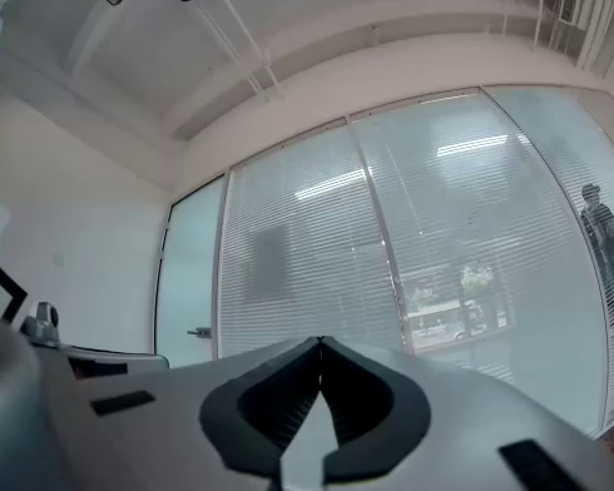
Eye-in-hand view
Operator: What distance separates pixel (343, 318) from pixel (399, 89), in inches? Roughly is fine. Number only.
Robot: 72
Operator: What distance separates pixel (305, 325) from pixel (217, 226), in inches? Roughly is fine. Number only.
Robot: 43
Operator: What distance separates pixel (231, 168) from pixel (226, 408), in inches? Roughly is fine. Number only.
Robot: 78
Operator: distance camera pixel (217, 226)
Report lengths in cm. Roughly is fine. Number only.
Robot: 151
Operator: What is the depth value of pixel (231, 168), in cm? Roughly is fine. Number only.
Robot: 171
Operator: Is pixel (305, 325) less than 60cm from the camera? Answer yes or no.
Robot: no
